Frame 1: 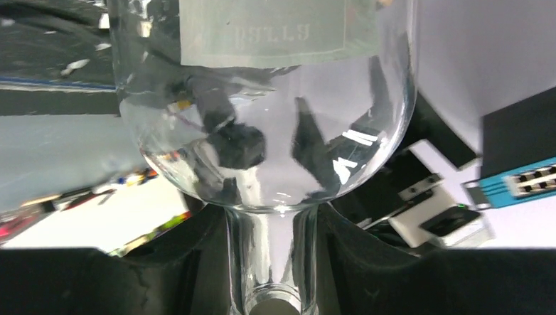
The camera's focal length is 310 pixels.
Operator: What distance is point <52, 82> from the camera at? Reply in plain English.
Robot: Measured from the camera, point <52, 82> is 10.7 inches away.
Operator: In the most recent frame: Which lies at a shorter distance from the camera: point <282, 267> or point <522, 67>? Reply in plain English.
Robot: Between point <522, 67> and point <282, 267>, the nearer to the camera turns out to be point <282, 267>.
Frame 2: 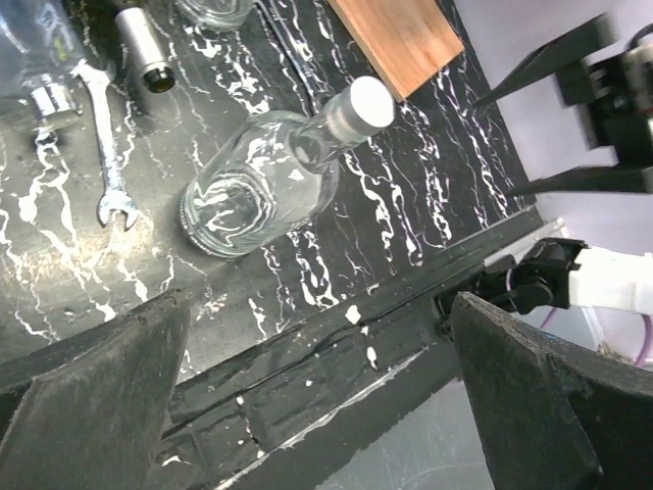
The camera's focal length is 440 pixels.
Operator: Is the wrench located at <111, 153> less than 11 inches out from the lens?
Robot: no
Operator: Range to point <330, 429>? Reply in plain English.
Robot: Point <330, 429> sits 18.2 inches from the camera.
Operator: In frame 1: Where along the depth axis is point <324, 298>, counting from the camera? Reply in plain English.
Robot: The depth at point <324, 298> is 3.5 inches.
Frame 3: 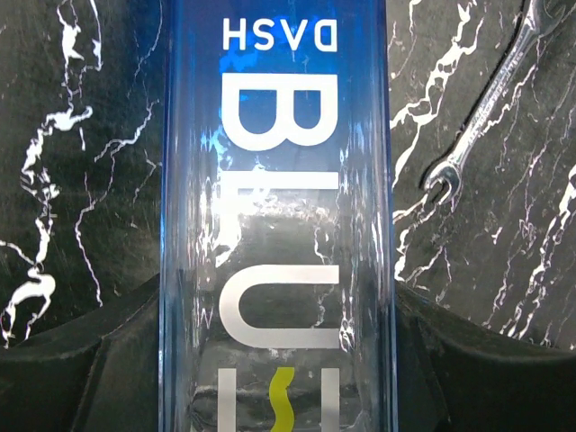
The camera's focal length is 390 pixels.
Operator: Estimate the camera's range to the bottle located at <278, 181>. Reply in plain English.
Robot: From the lens, the bottle located at <278, 181> is about 3.7 inches away.
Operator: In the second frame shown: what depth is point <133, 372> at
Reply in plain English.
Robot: Point <133, 372> is at a depth of 4.2 inches.
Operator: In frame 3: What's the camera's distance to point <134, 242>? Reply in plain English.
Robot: The range from the camera to point <134, 242> is 9.3 inches.
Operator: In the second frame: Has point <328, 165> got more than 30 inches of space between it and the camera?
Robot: no
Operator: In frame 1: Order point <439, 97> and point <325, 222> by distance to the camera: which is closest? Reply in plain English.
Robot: When point <439, 97> and point <325, 222> are compared by distance to the camera, the closer is point <325, 222>.
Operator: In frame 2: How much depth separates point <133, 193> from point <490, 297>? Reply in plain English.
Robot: The depth of point <490, 297> exceeds that of point <133, 193> by 7.7 inches.
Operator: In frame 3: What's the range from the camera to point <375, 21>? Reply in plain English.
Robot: The camera is separated from point <375, 21> by 4.1 inches.
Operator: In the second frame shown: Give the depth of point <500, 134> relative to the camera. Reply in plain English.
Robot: In camera coordinates, point <500, 134> has a depth of 30.9 inches.
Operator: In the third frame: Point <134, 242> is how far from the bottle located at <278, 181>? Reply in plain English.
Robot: Straight-line distance, the bottle located at <278, 181> to point <134, 242>: 6.7 inches.
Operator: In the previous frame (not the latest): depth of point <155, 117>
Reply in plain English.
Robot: The camera sees point <155, 117> at a depth of 17.2 inches.
